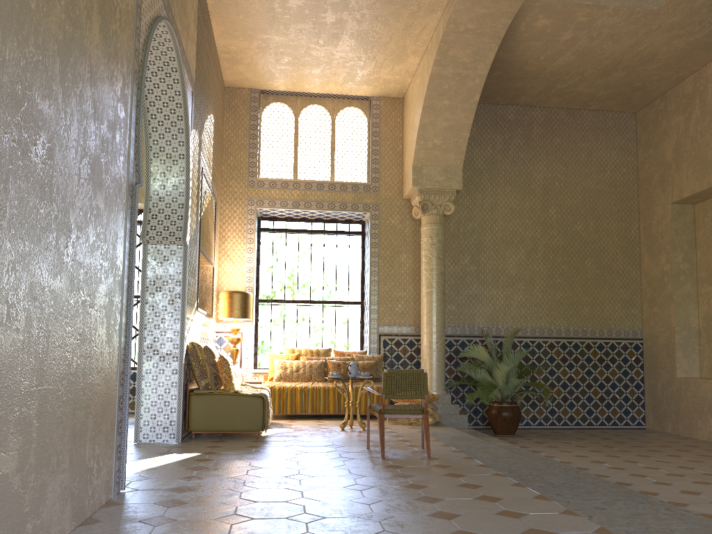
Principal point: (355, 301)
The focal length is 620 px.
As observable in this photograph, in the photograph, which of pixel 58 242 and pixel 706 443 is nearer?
pixel 58 242

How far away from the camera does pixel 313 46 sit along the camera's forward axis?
518 inches

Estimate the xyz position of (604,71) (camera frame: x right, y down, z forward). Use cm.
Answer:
(572, -528, 1417)

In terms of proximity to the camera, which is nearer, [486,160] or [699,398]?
[699,398]

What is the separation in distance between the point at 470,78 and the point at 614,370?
8216mm

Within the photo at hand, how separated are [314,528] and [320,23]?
10.4 m

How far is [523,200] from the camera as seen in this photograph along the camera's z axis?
15.9 metres

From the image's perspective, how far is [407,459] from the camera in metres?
8.30

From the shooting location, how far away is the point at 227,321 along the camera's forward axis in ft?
48.2

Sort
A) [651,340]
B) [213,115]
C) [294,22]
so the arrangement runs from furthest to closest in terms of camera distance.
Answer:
1. [651,340]
2. [213,115]
3. [294,22]

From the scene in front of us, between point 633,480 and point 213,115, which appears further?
point 213,115

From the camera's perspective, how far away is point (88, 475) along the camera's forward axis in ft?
16.7

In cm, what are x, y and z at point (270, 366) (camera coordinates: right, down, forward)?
(-197, 152, 1427)

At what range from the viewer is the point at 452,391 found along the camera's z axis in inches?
599

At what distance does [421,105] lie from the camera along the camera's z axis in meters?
13.6

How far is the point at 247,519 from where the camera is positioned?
16.8 feet

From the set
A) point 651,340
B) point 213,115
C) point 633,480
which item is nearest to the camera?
point 633,480

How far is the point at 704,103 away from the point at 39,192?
14.4 metres

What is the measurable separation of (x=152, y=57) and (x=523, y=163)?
10.2 meters

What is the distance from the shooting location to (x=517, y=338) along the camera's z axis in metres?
15.5

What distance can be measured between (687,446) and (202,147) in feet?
37.3

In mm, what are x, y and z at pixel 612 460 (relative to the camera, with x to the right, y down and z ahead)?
(4466, 2768, 10702)

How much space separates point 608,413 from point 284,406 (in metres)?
8.32
